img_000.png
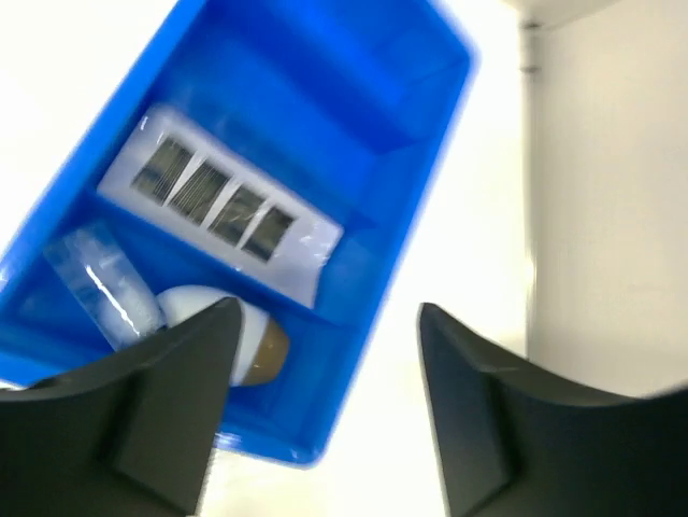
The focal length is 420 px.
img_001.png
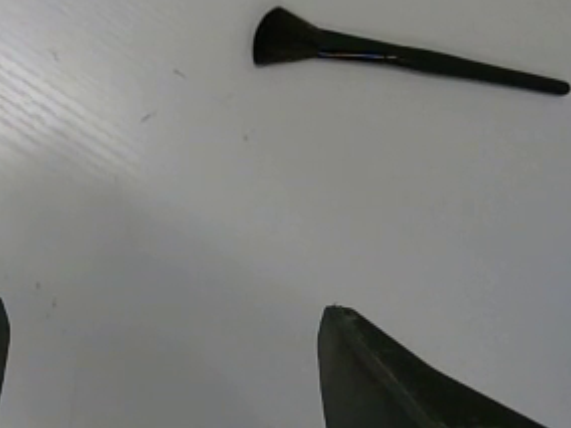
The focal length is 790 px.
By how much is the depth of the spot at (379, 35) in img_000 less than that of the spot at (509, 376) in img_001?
81 millimeters
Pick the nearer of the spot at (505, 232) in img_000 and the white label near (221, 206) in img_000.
the white label near (221, 206) in img_000
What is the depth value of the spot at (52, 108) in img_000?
about 252 millimeters
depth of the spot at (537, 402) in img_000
about 61 millimeters
